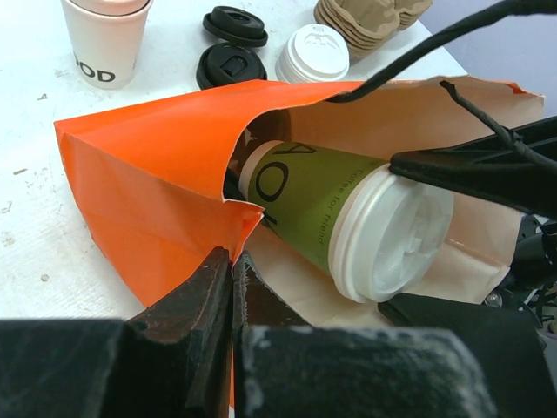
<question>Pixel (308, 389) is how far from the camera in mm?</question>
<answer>~30 millimeters</answer>
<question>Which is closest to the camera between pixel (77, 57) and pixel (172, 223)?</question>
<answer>pixel (172, 223)</answer>
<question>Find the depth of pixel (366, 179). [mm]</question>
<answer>~198 millimeters</answer>
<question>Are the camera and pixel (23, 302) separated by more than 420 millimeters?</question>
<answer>no</answer>
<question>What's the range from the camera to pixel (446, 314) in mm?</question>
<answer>~214 millimeters</answer>
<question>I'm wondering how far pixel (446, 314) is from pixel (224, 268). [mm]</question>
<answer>~150 millimeters</answer>
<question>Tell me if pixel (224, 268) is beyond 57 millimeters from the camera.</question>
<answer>yes</answer>
